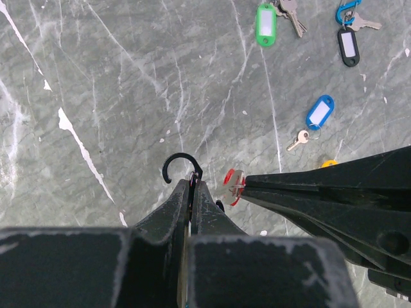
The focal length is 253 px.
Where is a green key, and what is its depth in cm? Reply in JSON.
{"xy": [264, 24], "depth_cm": 27.9}
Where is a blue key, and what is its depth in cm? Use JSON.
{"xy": [319, 112], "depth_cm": 28.5}
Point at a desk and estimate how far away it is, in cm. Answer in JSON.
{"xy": [96, 76], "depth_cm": 24.3}
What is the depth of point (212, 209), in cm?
9.6
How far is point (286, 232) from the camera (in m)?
0.27
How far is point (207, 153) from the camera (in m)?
0.26
